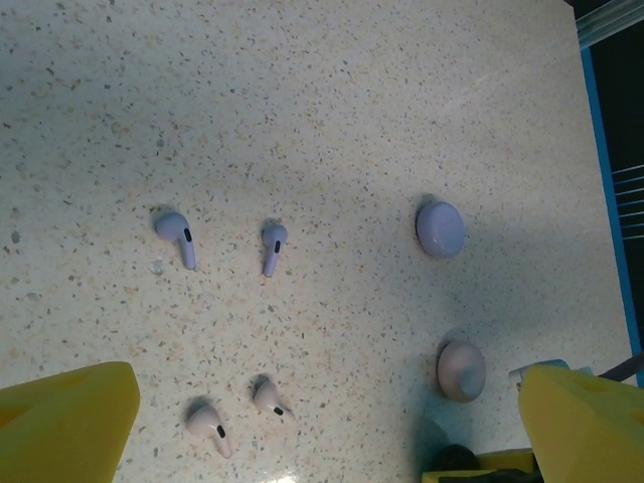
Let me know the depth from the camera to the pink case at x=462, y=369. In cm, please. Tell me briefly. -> 31.4 cm.
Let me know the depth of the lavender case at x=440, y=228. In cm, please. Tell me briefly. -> 32.4 cm.
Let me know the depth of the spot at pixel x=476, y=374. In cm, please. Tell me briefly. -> 32.0 cm.
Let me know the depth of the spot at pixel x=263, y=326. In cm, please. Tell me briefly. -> 24.2 cm.
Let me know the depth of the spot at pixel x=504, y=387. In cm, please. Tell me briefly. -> 37.4 cm.
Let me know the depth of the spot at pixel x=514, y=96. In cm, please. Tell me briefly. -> 47.5 cm.
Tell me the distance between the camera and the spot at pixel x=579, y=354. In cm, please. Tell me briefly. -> Around 46.8 cm.
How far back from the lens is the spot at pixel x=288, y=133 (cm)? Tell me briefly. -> Close to 27.6 cm.
